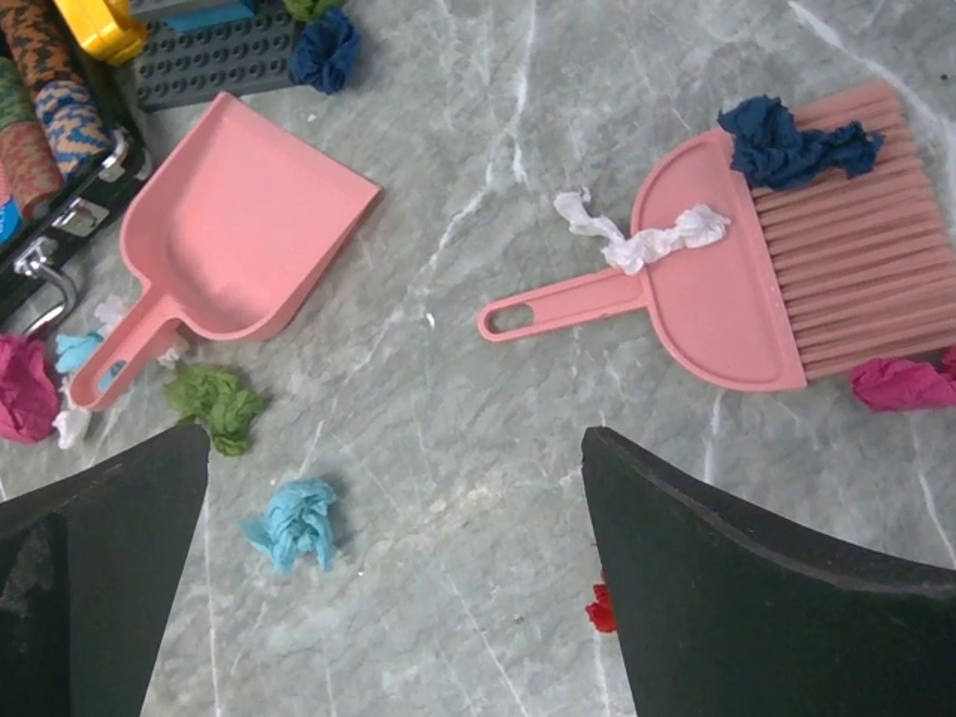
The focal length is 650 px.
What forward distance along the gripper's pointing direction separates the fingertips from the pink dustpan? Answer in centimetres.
23.9

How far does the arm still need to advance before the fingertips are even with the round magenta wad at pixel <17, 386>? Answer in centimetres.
17.9

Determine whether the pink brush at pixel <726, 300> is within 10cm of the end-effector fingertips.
No

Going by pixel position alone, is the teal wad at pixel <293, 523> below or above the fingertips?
Below

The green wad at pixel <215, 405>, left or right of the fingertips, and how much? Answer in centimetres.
11.0 left

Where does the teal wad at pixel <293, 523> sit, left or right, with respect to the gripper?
left

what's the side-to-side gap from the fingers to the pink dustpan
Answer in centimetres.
9.8 left

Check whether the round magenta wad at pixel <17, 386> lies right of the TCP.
No

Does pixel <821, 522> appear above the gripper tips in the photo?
No

